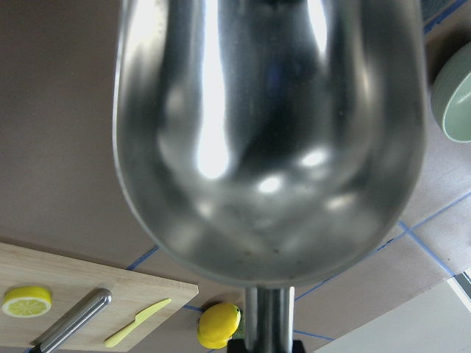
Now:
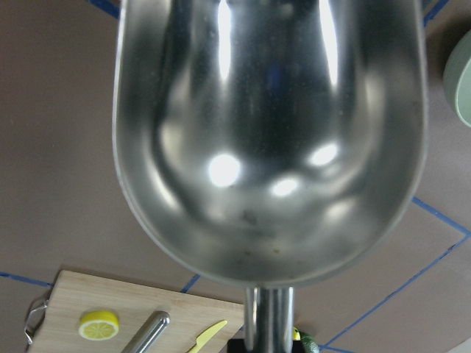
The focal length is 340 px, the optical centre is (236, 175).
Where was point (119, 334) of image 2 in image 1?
[50, 311]
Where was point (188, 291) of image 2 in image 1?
[134, 269]
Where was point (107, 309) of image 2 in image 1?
[39, 284]
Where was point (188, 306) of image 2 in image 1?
[132, 284]
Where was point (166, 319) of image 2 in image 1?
[108, 297]
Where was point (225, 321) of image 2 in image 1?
[169, 299]
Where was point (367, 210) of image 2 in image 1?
moved
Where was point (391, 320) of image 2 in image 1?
[322, 300]
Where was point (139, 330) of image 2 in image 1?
[74, 307]
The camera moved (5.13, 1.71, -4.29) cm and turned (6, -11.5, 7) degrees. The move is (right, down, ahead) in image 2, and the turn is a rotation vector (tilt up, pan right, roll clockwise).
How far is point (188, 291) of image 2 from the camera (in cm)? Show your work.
Match in image 1: (134, 269)
Lens distortion: small
Without the rotation = (134, 269) rotated by (-6, 11.5, -7) degrees = (217, 312)
Shift in x = 217 - 188 = 29 px
Pixels from centre = 217 - 236 = -19 px
Depth = (focal length * move right - pixels from centre * move ahead) / shift = (340 * 5.13 - (-19) * (-4.29)) / 29 = (1744.2 - 81.51) / 29 = 1662.69 / 29 = 57.3 cm
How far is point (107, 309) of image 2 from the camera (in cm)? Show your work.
Match in image 1: (39, 284)
Lens distortion: small
Without the rotation = (39, 284) rotated by (-6, 11.5, -7) degrees = (131, 332)
Shift in x = 131 - 107 = 24 px
Pixels from centre = 131 - 236 = -105 px
Depth = (focal length * move right - pixels from centre * move ahead) / shift = (340 * 5.13 - (-105) * (-4.29)) / 24 = (1744.2 - 450.45) / 24 = 1293.75 / 24 = 53.9 cm
